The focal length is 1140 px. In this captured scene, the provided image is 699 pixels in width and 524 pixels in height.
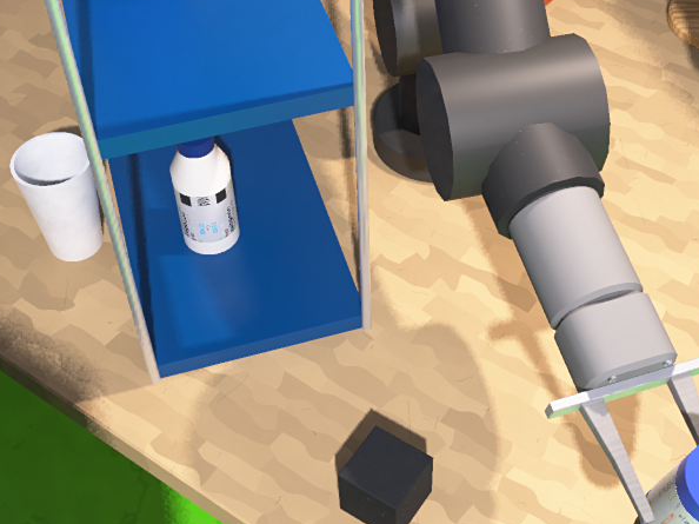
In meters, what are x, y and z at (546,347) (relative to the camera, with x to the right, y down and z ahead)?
(0.158, 0.069, 0.916)

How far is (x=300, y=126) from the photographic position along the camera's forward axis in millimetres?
1096

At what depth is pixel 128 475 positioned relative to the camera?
65.03 inches

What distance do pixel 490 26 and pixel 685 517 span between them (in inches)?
12.31

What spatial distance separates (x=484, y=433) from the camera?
2.841 ft

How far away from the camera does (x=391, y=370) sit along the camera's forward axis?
2.975 ft

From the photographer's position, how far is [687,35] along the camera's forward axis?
115.1 centimetres

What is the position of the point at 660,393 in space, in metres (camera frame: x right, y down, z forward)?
(0.242, 0.102, 0.884)

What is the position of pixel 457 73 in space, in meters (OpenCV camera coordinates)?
(0.065, -0.114, 0.685)

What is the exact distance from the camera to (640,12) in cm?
119.6

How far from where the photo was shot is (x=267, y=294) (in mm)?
939

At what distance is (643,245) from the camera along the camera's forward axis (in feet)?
3.23

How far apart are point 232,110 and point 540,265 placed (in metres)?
0.22

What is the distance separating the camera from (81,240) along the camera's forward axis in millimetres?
973

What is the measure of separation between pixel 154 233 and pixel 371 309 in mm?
209
